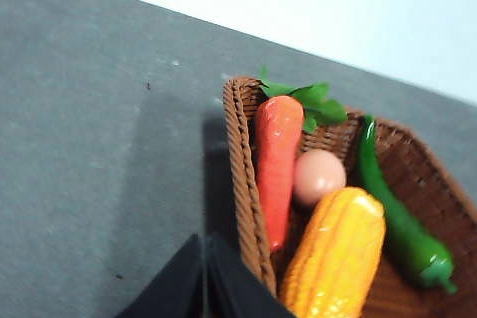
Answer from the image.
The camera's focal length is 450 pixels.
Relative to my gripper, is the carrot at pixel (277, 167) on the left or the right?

right

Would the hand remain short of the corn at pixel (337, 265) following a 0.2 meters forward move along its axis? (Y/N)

N

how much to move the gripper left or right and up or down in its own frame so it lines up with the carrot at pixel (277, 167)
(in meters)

right by 0.052, down by 0.068

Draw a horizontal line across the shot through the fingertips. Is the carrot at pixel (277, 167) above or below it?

above

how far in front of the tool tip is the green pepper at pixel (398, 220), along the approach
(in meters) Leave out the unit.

0.196

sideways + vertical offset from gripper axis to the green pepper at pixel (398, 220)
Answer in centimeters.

right by 14.5, down by 10.9

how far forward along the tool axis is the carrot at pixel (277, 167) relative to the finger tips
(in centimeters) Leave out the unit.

20.1

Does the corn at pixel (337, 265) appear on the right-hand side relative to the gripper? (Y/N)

Y

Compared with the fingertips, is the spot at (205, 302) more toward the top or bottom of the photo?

bottom

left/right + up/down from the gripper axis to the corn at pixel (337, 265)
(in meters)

right by 0.071, down by 0.082

